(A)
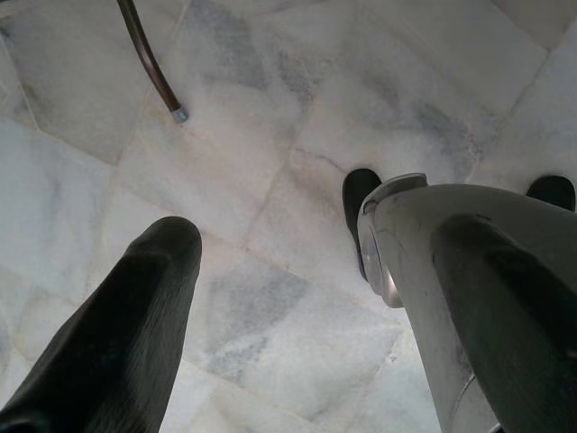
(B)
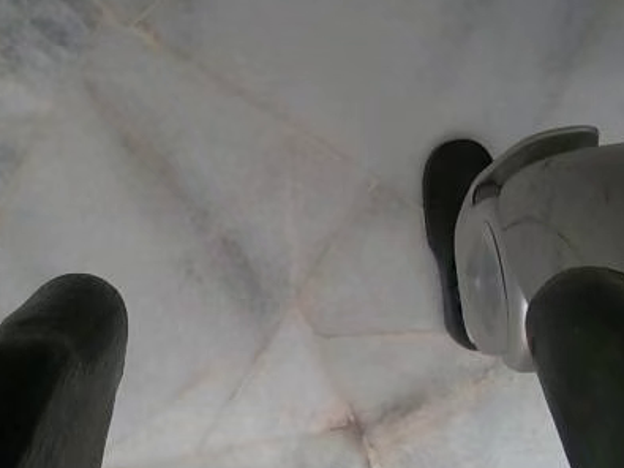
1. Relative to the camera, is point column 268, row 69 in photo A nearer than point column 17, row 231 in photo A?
yes
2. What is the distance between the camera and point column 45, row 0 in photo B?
58.0 cm
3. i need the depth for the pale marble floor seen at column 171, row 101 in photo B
58.2 cm
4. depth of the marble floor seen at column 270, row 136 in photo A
59.3 cm
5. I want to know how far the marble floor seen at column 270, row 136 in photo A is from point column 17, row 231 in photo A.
49.9 cm
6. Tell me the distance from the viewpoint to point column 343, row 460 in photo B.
60.9 cm
